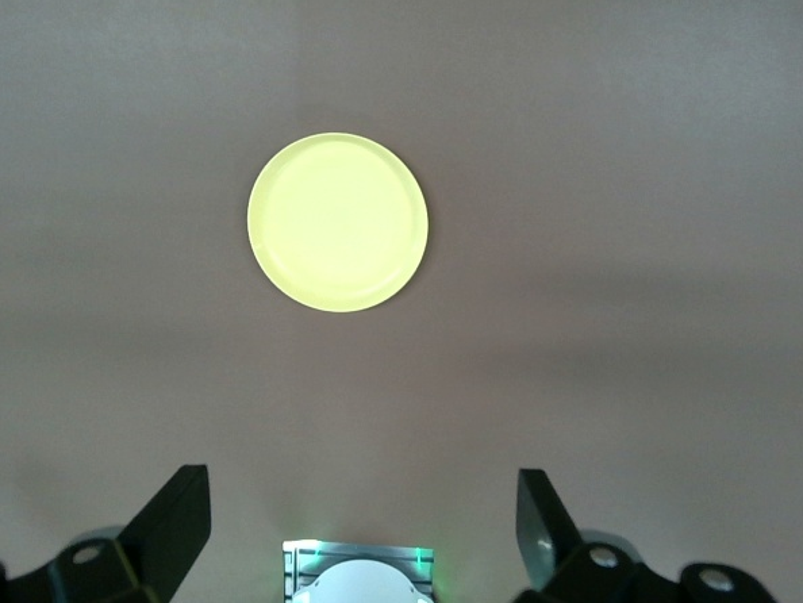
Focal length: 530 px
For a straight-on approach to the yellow plate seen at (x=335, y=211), shift the end effector 2.2 in left and 3.9 in up.
Along where the gripper points, the separation between its tips and the yellow plate is 15.6 in.
